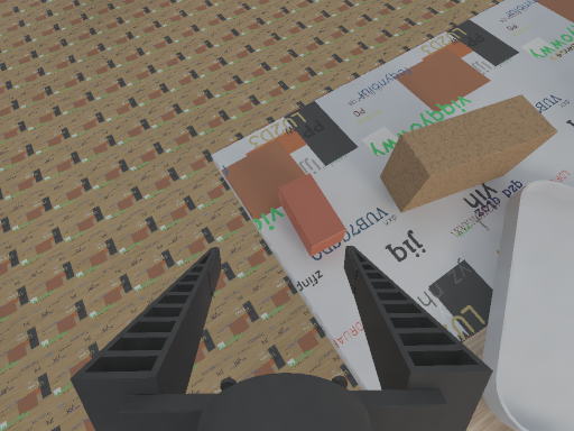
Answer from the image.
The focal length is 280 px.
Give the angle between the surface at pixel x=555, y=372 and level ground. Approximately 0°.
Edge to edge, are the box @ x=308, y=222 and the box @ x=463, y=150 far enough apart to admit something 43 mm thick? Yes.
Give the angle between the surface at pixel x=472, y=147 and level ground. Approximately 0°.
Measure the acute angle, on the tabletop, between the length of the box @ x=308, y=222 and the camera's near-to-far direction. Approximately 22°.
